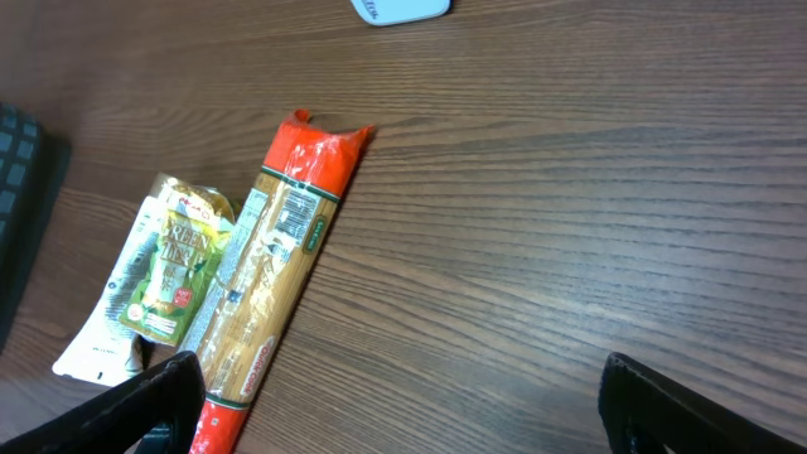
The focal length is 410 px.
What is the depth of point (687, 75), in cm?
26.1
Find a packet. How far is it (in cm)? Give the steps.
Pixel: (312, 157)
Endpoints: (222, 264), (296, 296)
Size in the image = √((296 − 222)² + (296 − 264)²) = 81 px
True size ≈ 6.8 cm
Distance from the camera = focal length × true size / size in the image = 410 × 6.8 / 81 = 34.4 cm
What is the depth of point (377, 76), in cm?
37.0
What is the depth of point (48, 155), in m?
0.544
